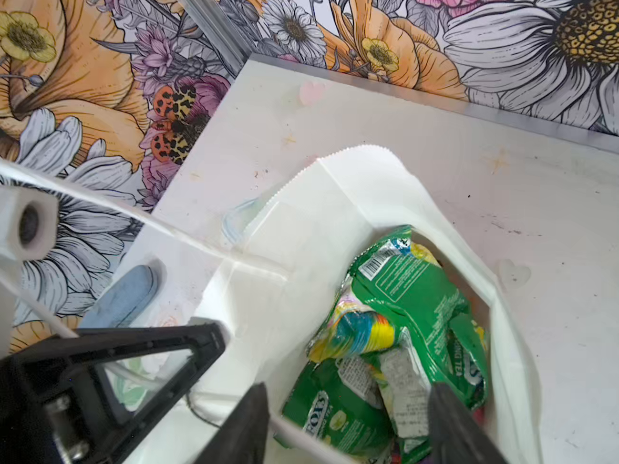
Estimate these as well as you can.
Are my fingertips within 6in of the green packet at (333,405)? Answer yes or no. No.
